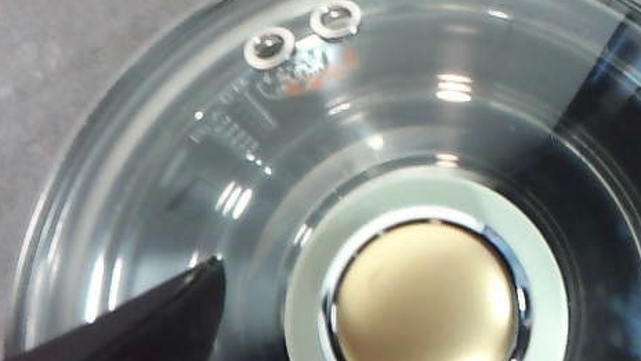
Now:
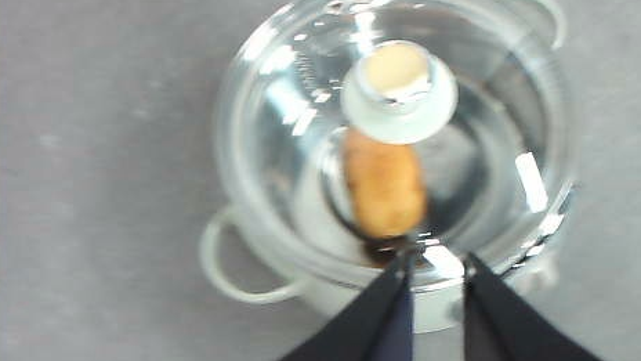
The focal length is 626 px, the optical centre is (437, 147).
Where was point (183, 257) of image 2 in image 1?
out of view
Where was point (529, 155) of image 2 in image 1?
out of view
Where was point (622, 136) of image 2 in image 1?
out of view
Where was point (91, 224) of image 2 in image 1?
out of view
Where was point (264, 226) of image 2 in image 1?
out of view
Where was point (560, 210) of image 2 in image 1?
out of view
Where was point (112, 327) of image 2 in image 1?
out of view
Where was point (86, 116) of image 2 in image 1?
out of view
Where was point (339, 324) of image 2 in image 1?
on the gripper
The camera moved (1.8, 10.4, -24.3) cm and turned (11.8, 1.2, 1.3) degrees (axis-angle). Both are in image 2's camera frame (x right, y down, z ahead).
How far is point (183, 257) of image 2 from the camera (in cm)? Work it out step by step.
In image 1: out of view, so can't triangulate
Estimated depth: about 52.3 cm
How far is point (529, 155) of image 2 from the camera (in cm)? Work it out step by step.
In image 1: out of view, so can't triangulate
Estimated depth: about 48.1 cm
